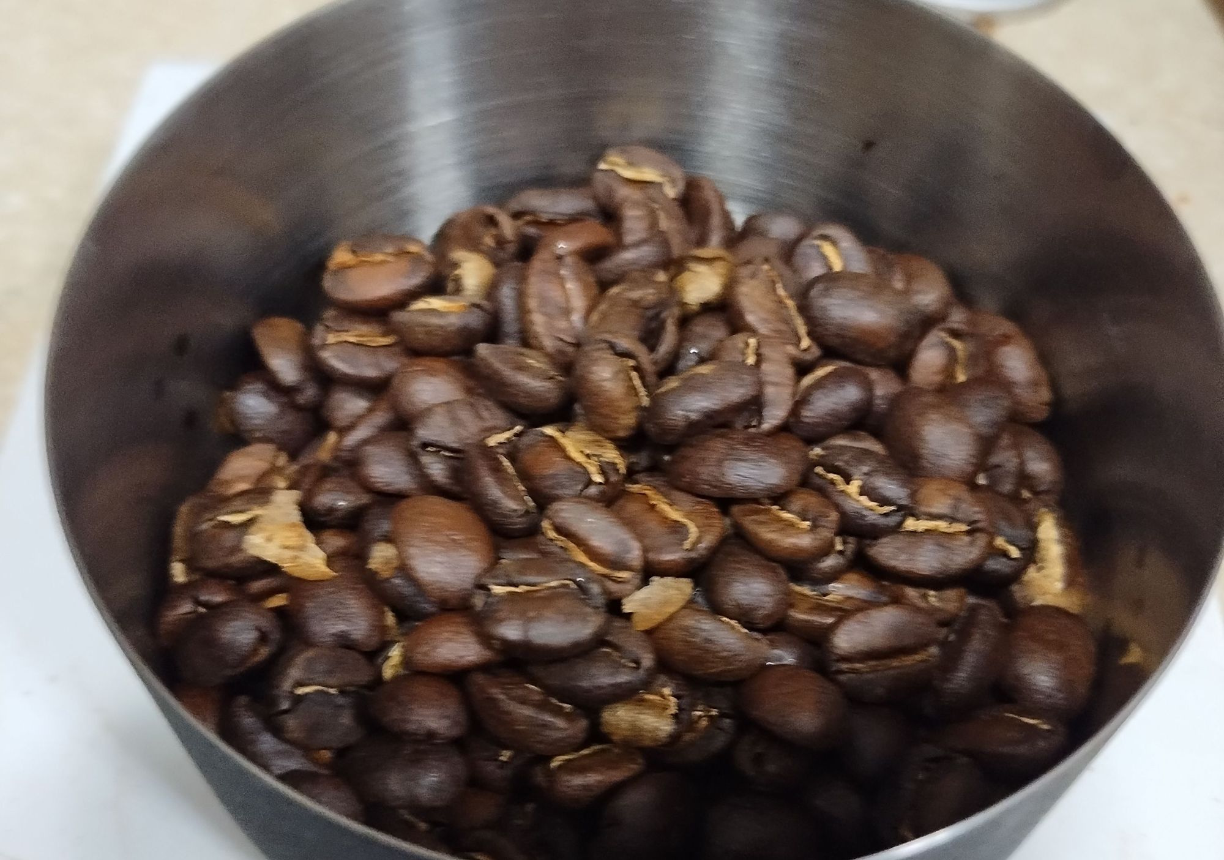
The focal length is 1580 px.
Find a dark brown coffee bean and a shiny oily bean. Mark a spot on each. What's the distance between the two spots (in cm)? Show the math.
Dark brown coffee bean: at (738, 464), depth ~ 13.1 cm
Shiny oily bean: at (882, 653), depth ~ 12.8 cm
Offset across the image ~ 1.9 cm
Depth offset = 13.1 - 12.8 = 0.3 cm
Straight-line distance = sqrt(offset across the image**2 + depth offset**2) = sqrt(1.9**2 + 0.3**2) = 1.9 cm
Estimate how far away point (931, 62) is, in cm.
14.6
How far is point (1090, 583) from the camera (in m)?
0.136
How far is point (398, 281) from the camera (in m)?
0.146
